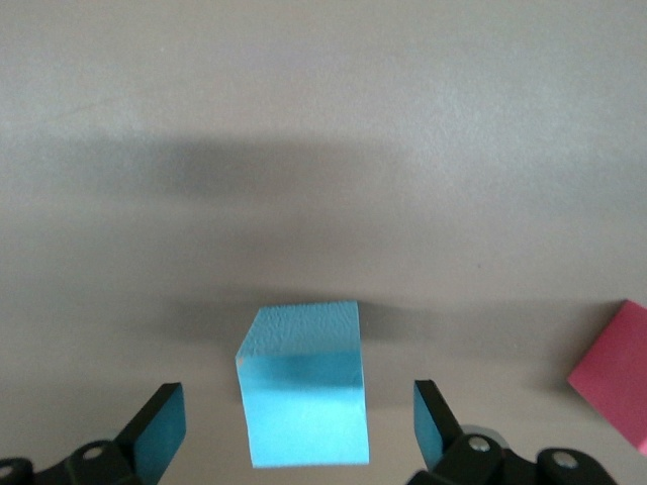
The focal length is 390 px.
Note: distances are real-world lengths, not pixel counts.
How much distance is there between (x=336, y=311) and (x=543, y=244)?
0.12 m

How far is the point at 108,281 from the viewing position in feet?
0.77

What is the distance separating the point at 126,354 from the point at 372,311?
6.21 inches

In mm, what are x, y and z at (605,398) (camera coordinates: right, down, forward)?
(148, 82, 205)

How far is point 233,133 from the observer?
0.695ft

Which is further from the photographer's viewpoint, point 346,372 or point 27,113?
point 27,113

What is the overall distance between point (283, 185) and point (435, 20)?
0.11 meters

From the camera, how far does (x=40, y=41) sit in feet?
0.68

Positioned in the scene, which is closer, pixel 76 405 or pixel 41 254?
pixel 41 254

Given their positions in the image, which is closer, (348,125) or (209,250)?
(348,125)

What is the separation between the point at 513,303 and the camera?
22.7 cm

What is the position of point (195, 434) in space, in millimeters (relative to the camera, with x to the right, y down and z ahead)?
(-87, 127, 259)

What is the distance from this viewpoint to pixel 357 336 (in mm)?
185

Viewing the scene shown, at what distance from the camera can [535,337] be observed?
0.23 meters

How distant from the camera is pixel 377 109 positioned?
0.673ft

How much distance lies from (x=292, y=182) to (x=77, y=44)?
134 mm

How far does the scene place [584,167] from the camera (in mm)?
207

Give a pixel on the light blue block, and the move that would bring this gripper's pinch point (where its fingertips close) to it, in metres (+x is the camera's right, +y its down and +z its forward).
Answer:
(303, 394), offset (0.001, 0.008, 0.011)
